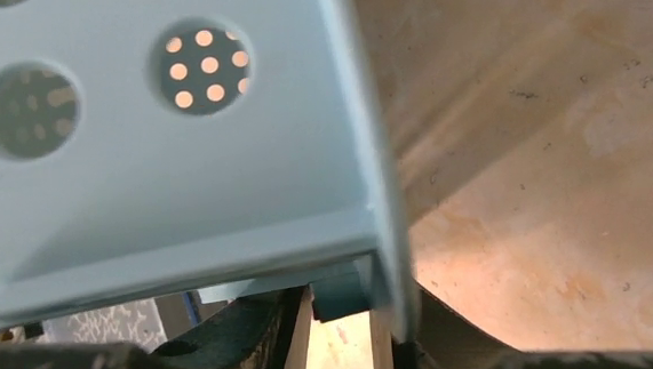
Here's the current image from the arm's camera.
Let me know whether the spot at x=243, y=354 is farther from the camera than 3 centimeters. yes
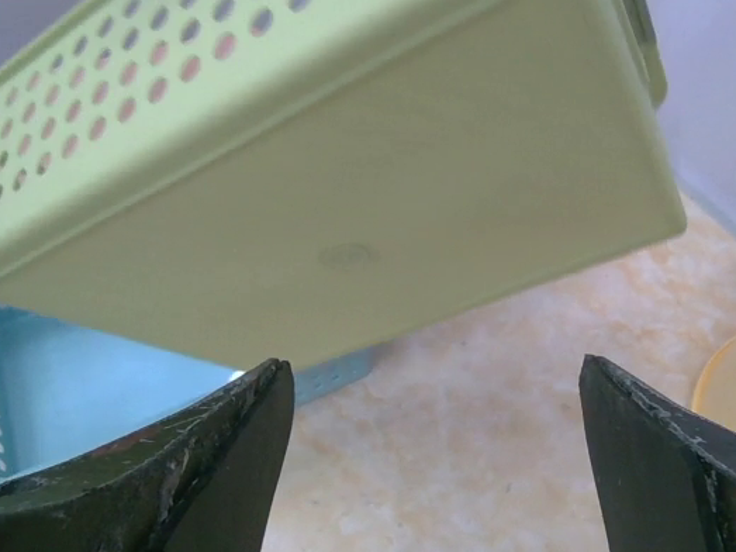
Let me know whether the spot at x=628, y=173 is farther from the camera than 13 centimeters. yes
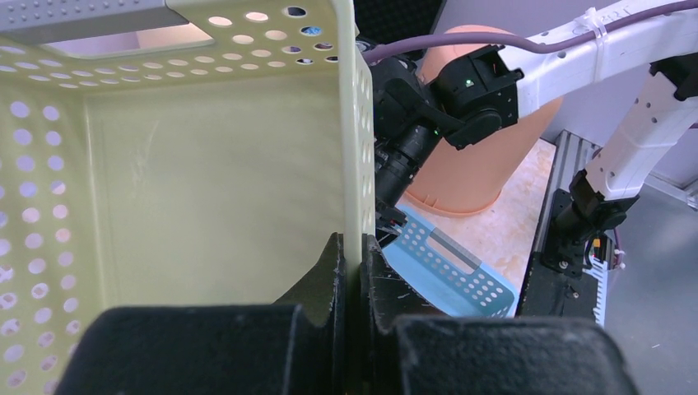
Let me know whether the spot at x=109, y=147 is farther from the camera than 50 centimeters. no
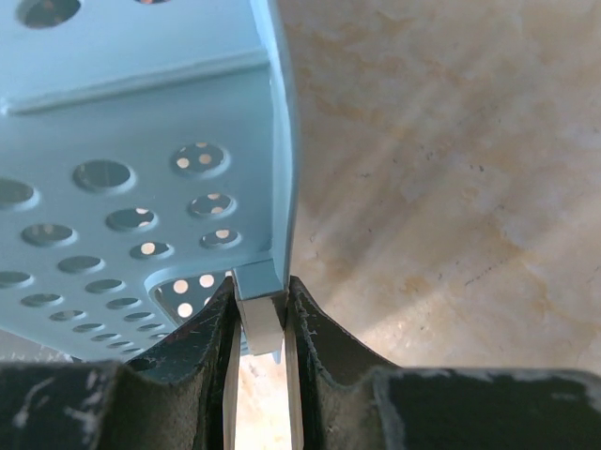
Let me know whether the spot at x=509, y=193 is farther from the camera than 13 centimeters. yes
